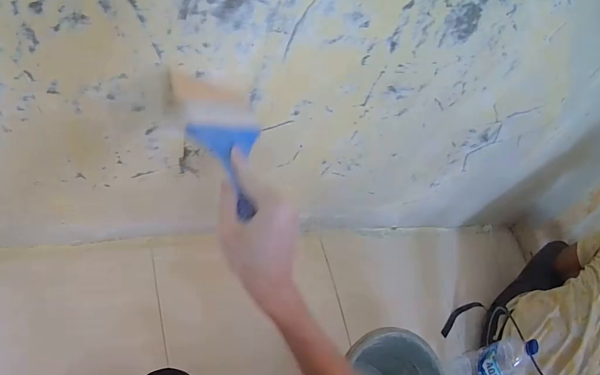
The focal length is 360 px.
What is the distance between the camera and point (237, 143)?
0.37 metres

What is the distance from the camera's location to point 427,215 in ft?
3.30

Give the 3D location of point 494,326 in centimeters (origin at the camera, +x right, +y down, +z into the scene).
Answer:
(57.9, 34.5, 86.6)

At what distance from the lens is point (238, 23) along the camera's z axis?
0.36 meters

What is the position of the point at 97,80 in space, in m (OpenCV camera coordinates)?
(-0.216, -0.130, 0.348)

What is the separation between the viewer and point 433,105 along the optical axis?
0.59 meters

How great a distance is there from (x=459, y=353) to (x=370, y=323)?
336 mm

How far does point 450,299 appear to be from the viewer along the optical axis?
998mm

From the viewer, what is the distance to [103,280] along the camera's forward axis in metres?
0.60

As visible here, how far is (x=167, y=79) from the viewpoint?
1.268ft

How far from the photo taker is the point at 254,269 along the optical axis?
1.027 ft

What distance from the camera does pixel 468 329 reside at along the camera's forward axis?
0.95 m

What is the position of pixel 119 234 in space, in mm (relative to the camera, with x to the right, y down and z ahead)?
(-351, 88, 640)
